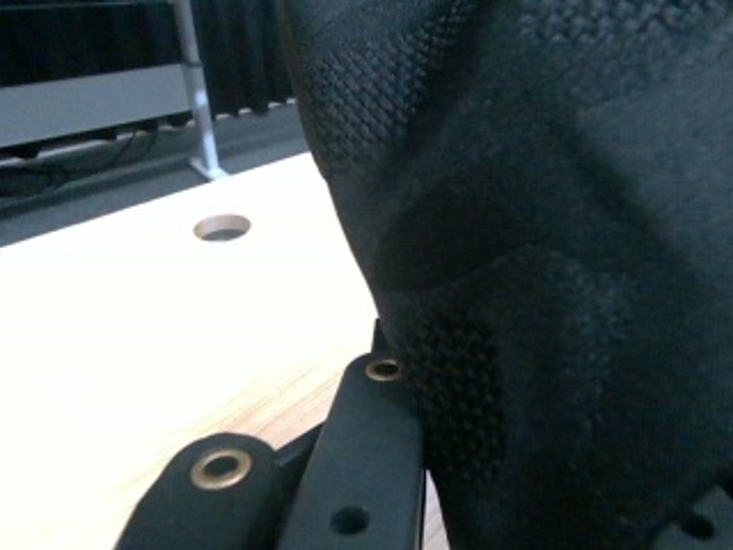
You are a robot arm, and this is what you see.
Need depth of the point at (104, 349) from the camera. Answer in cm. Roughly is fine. 34 cm
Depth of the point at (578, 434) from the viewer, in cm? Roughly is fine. 6 cm
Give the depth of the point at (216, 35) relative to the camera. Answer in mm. 2104 mm
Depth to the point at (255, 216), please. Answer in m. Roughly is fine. 0.48 m
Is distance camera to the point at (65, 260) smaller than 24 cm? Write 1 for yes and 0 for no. 0
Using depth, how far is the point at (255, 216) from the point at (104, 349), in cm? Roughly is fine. 19 cm
